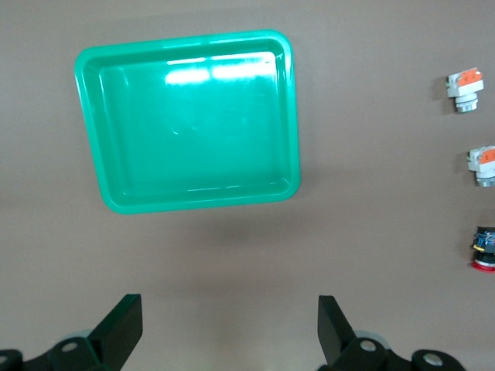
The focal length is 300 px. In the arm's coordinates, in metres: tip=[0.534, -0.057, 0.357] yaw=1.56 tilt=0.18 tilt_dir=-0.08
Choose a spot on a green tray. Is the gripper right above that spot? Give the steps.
Green tray: at (191, 116)
Spot straight below the gripper: (246, 168)
Offset right in the picture ≈ -0.088 m
Offset up in the picture ≈ 0.089 m
Picture right, in the arm's axes = (cos(yaw), sin(yaw)) = (cos(1.56), sin(1.56)) = (0.011, 1.000)
Picture up, in the arm's axes = (-sin(yaw), cos(yaw)) = (-1.000, 0.011)
Move = offset right × picture right + offset up × picture up = -0.088 × (0.011, 1.000) + 0.089 × (-1.000, 0.011) = (-0.090, -0.087) m
New position = tip + move = (0.534, -0.057) + (-0.090, -0.087) = (0.444, -0.144) m
Distance to move = √((-0.090)² + (-0.087)²) = 0.125 m
Lined up (within 0.02 m)? 0.125 ≥ 0.02, so no
